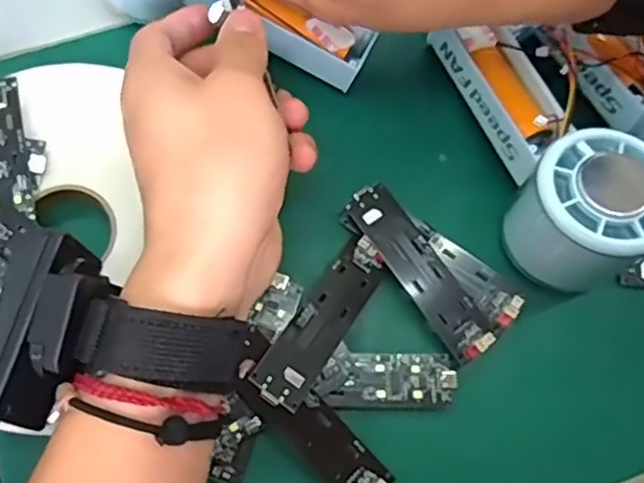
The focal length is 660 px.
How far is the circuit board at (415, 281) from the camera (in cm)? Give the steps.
Edge pixels: (358, 194), (483, 353)
True size ≈ 9.6 cm
Size in pixels = √((483 − 358)² + (353 − 194)²) = 202 px
Depth = focal length × true size ÷ size in pixels = 660 × 9.6 ÷ 202 = 31.4 cm
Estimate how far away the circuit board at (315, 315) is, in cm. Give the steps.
Edge pixels: (373, 246), (267, 402)
True size ≈ 8.4 cm
Size in pixels = √((373 − 267)² + (402 − 246)²) = 189 px
Depth = focal length × true size ÷ size in pixels = 660 × 8.4 ÷ 189 = 29.3 cm
